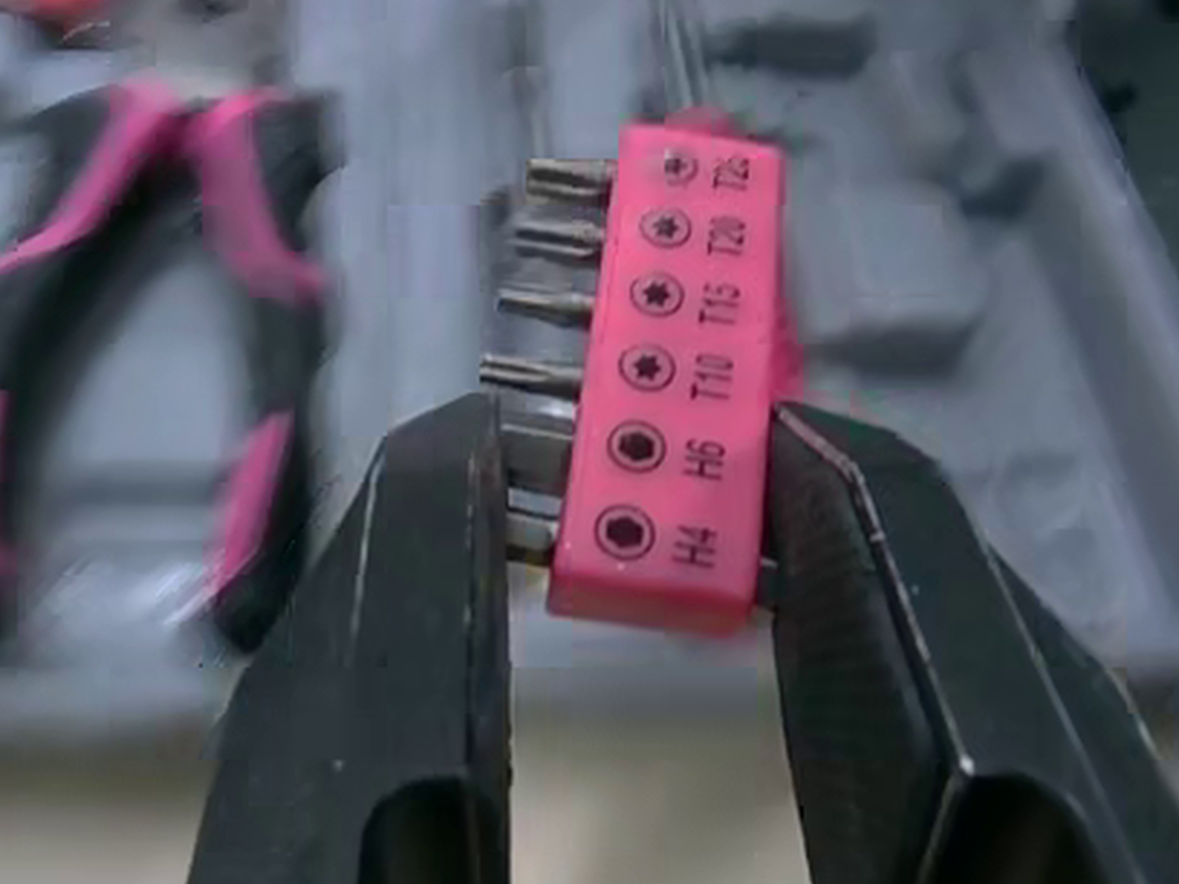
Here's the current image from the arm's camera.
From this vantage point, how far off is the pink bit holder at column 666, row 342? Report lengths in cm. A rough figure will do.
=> 10 cm
